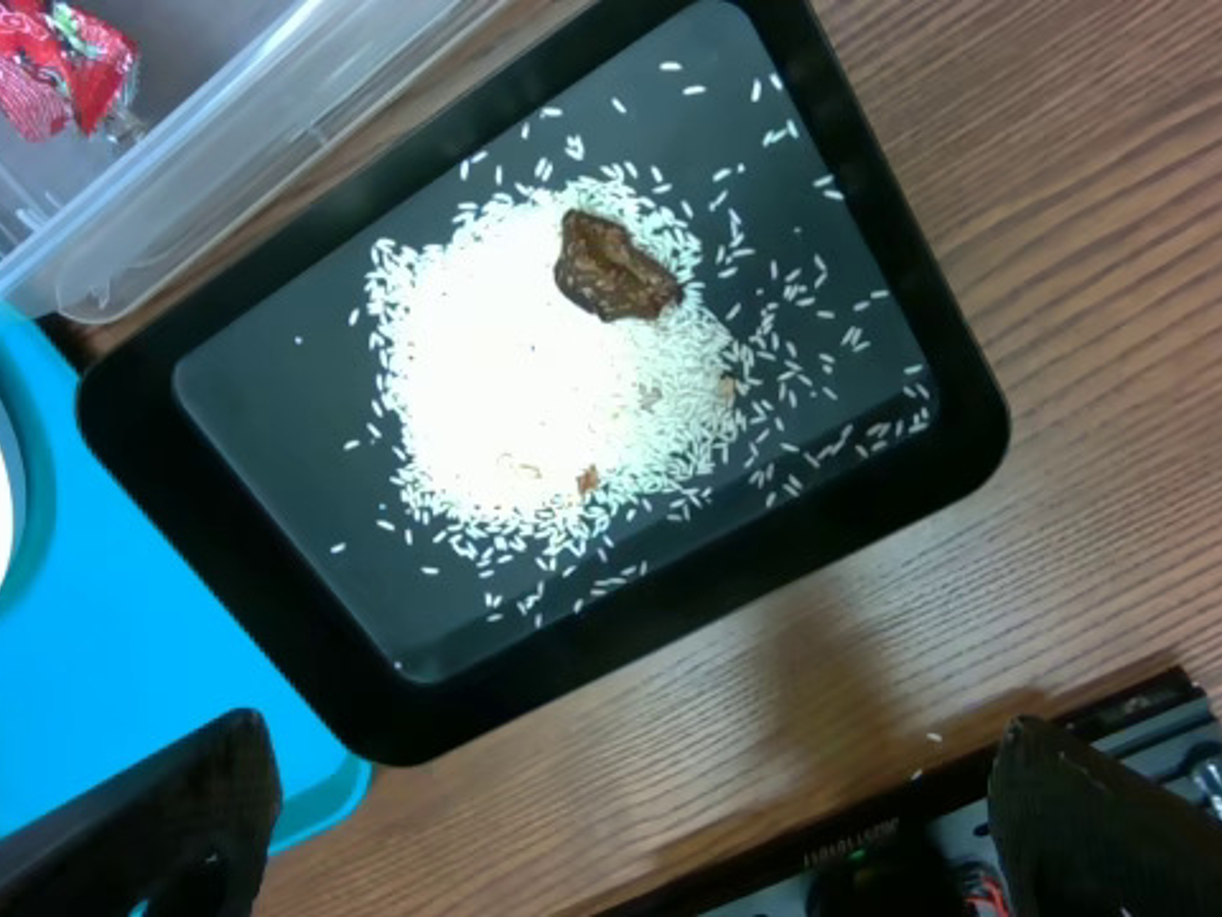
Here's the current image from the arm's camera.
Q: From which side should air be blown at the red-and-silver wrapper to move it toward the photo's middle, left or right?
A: Left.
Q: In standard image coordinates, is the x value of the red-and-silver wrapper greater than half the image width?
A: No.
